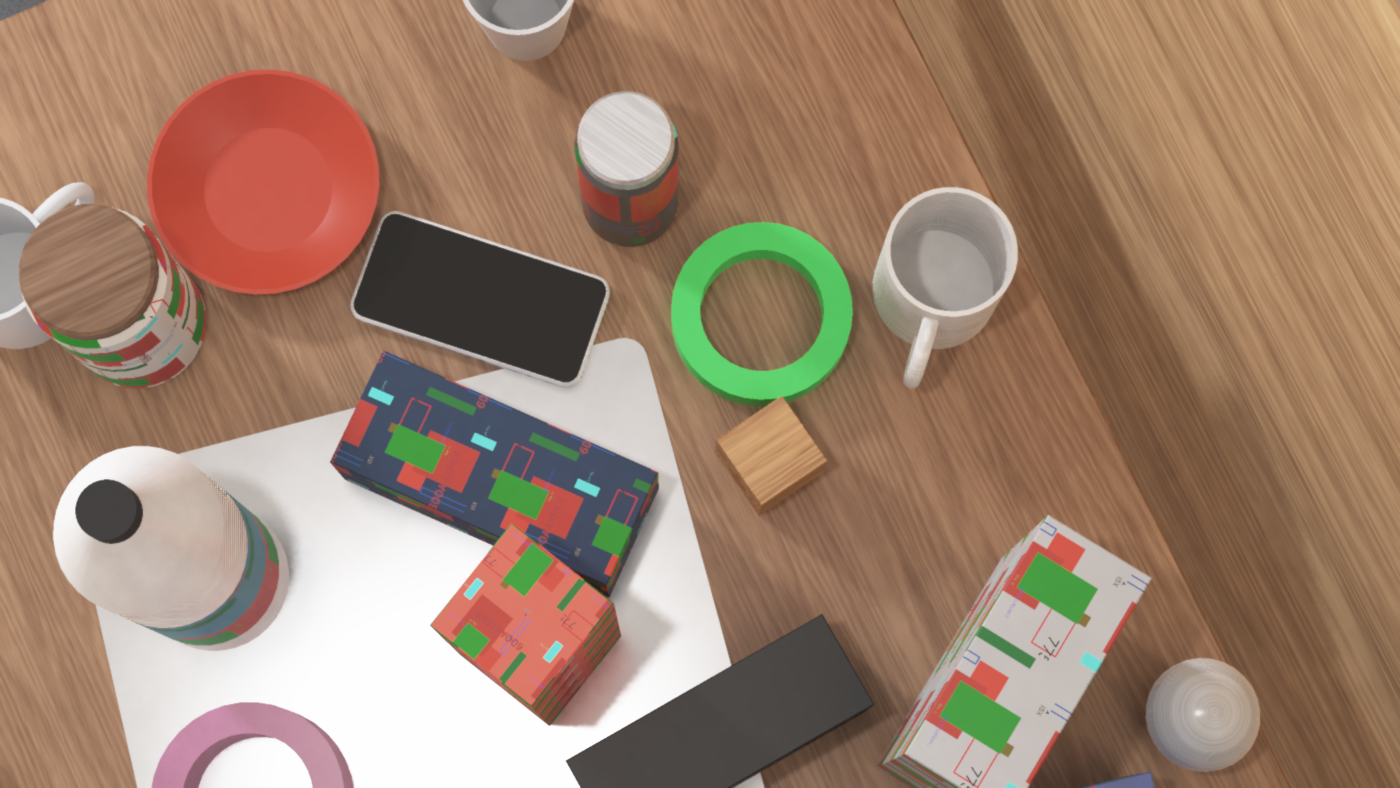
Q: the depth at the phone at (480,299)? Answer in a sentence.
A: It's about 1.59 m away.
Q: Estimate, in the real 3D scene, the distance from the mug at (943,271) to the phone at (480,299). Tell me briefly.
A: approx 0.29 m
Q: Order point (230,141) and point (1370,359) by distance to the camera: which is closest? Answer in a sentence.
A: It's point (1370,359).
Q: Please estimate how far the plate at (263,181) lies from the box at (494,470). Answer in a sentence.
A: I'd say 0.25 m.
Q: Pick the farther one: point (67,570) or the plate at (263,181). Tell me briefly.
A: The plate at (263,181), I'd say.
